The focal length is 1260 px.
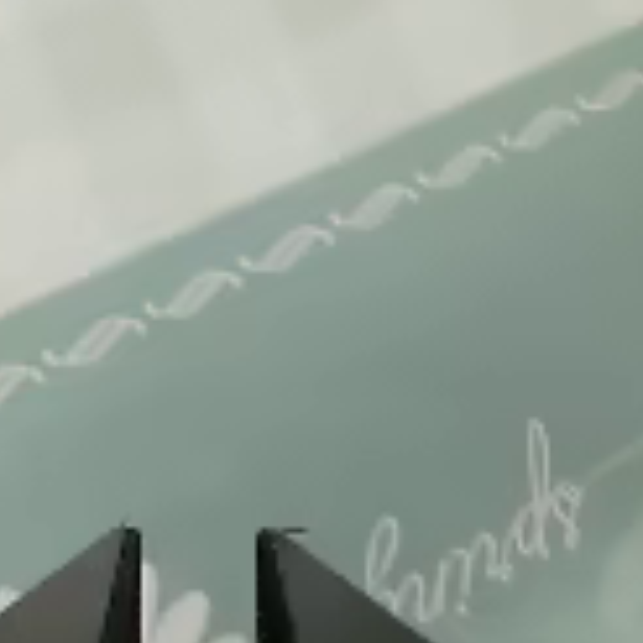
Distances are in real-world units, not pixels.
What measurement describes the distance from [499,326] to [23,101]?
0.17 metres

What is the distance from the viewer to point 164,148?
1.266ft

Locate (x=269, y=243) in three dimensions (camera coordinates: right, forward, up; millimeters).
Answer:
(-17, 399, 25)

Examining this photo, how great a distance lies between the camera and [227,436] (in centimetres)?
39.0

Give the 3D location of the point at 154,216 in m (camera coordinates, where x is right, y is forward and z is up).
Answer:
(-0.051, 0.384, 0.032)

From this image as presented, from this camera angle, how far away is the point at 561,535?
43.8cm

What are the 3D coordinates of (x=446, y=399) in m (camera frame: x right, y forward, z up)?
(0.042, 0.423, -0.026)

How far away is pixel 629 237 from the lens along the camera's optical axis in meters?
0.46

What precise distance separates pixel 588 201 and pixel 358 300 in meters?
0.10

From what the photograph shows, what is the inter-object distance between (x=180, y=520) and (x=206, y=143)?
0.12m

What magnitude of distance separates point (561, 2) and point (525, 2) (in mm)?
15

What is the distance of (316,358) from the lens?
404 millimetres

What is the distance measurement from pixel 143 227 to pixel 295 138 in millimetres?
59

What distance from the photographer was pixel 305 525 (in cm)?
40.0

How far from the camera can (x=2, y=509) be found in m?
0.36

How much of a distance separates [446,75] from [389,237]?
0.195ft

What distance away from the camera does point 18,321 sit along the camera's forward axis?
0.36 m

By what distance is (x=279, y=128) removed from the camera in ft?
1.32
